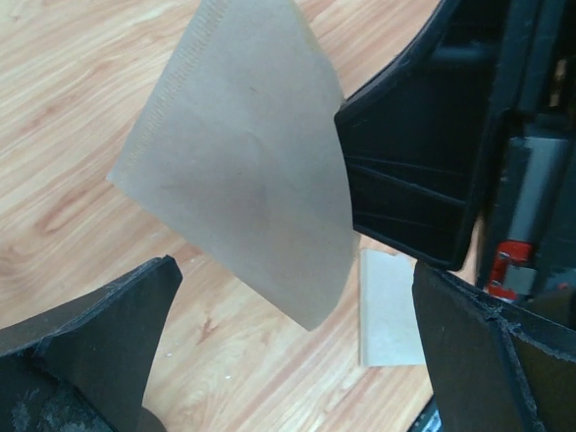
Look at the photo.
1. Report the depth value at the filter at (248, 145). Use cm.
14.7 cm.
2. Who's closer to the camera, point (486, 185) or point (246, 76)?
Point (486, 185).
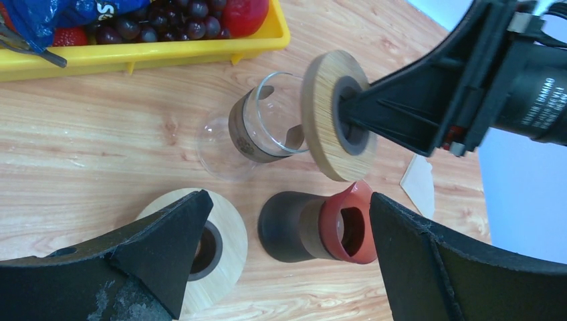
3. Report the depth value at point (533, 197). Use cm.
71.5 cm.
4. Who's closer to the camera, point (543, 304) or point (178, 61)?
Point (543, 304).
